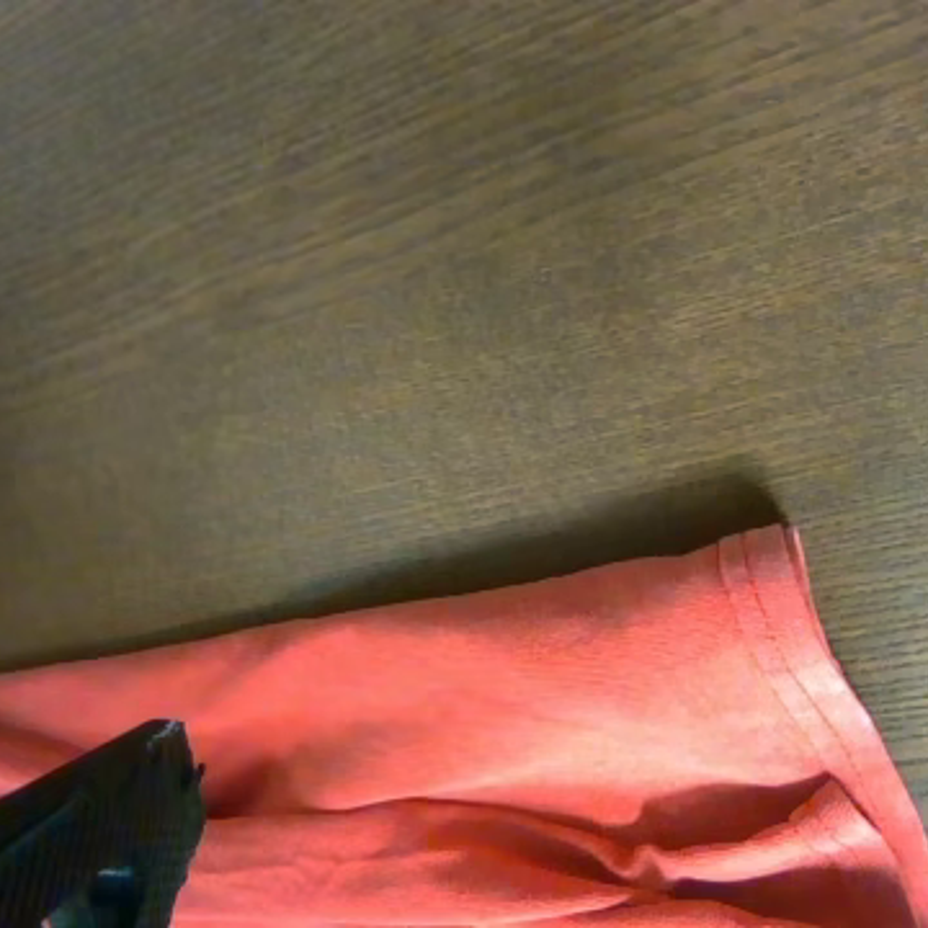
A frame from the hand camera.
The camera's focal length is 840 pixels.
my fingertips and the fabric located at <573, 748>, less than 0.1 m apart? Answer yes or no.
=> No.
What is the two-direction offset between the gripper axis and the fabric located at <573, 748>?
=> 0.004 m to the left, 0.086 m down.
